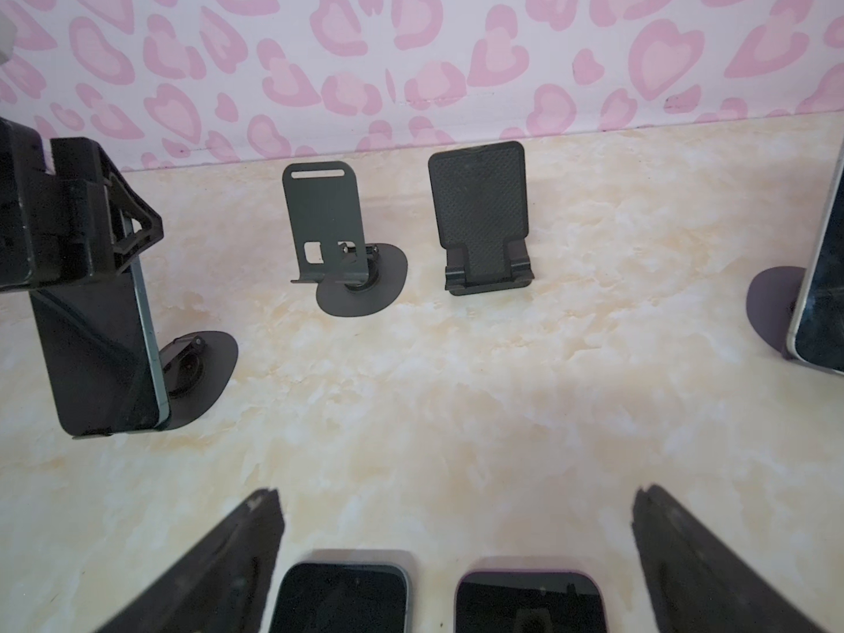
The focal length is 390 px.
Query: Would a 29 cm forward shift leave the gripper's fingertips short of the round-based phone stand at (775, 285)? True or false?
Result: False.
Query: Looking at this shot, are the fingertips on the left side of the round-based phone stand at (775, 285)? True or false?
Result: True.
